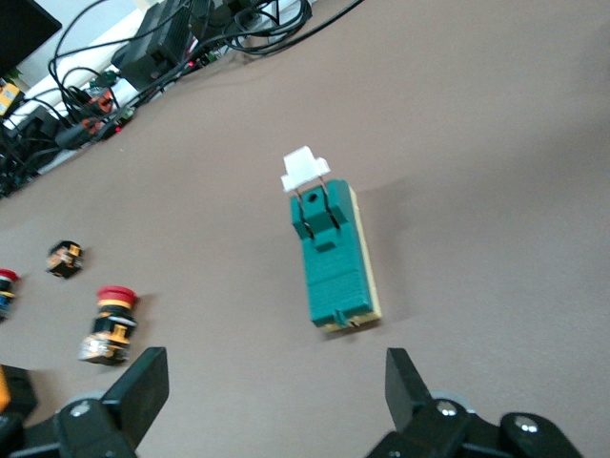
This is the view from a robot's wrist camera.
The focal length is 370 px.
**Question:** Please report the distance between the lens and the point at (119, 103).
**Answer:** I'd say 76.6 centimetres.

**Question:** How far is the point at (203, 78) from where the picture was taken?
**Answer:** 62.4 centimetres or so.

**Question:** Please tell me the depth of the point at (544, 445) as seen from the camera.
**Answer:** The depth is 8.9 centimetres.

**Question:** Which is farther out, the point at (533, 162) or the point at (204, 307)?
**Answer:** The point at (204, 307), by depth.

**Question:** What's the range from the camera to the point at (55, 356)?
**Answer:** Its depth is about 43.1 centimetres.

**Question:** what is distance of the point at (550, 257) to the camera
**Answer:** Close to 22.6 centimetres.

